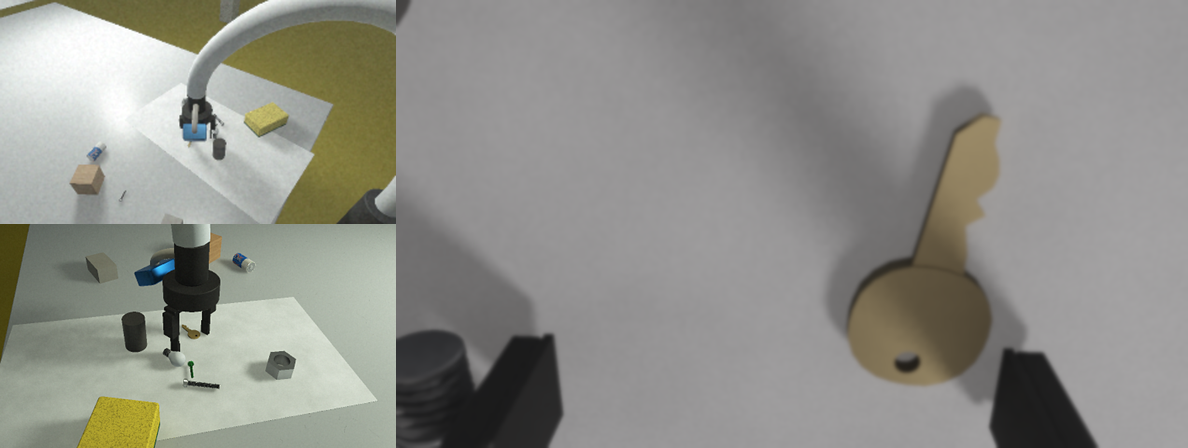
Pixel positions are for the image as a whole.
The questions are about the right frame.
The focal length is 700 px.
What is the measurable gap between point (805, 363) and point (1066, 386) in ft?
0.14

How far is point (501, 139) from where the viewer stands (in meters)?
0.09

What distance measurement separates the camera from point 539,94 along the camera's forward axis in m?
0.09

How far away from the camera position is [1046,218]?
0.10 m

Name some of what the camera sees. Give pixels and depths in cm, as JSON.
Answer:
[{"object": "key", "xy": [934, 277], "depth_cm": 9.8}]

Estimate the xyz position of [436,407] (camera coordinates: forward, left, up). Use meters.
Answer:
(0.094, 0.048, -0.025)

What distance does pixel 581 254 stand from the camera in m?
0.10

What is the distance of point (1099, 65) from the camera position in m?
0.09

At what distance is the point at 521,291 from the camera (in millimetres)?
104

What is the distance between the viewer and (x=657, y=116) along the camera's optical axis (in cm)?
9.2

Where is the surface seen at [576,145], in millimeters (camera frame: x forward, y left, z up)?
(94, 29, 10)

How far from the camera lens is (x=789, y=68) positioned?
8.9cm
